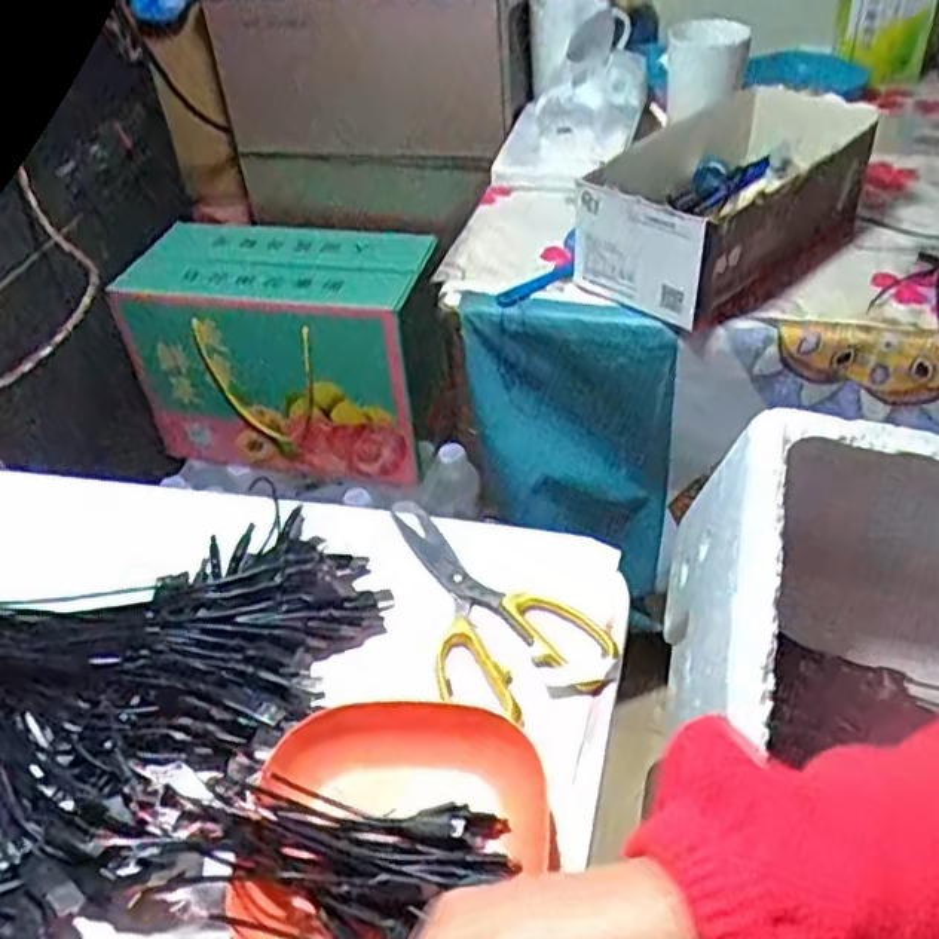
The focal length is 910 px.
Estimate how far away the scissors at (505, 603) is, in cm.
53.3
